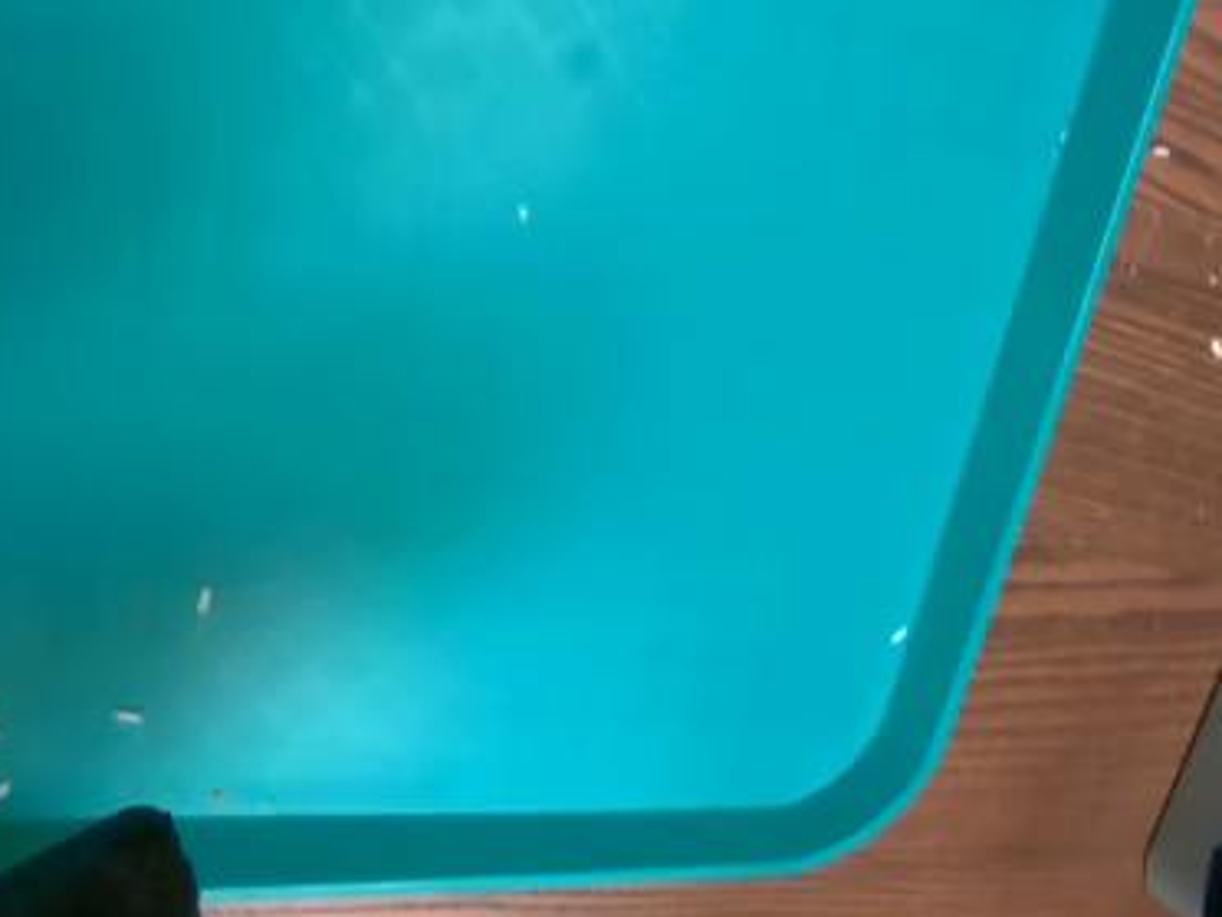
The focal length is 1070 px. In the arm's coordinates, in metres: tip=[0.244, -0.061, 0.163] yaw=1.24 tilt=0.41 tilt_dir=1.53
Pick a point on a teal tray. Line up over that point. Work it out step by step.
Teal tray: pixel (372, 304)
Spot straight below the gripper: (409, 401)
Gap right in the picture ~ -0.006 m
Gap up in the picture ~ 0.022 m
Picture right, in the arm's axes = (cos(yaw), sin(yaw)) = (cos(1.24), sin(1.24)) = (0.325, 0.946)
Picture up, in the arm's axes = (-sin(yaw), cos(yaw)) = (-0.946, 0.325)
Move = gap right * picture right + gap up * picture up = -0.006 * (0.325, 0.946) + 0.022 * (-0.946, 0.325) = (-0.023, 0.001) m
New position = tip + move = (0.244, -0.061) + (-0.023, 0.001) = (0.221, -0.060) m
Length of the move = sqrt((-0.023)**2 + 0.001**2) = 0.023 m
Lined up to begin with (within 0.02 m)? 0.023 >= 0.02, so no
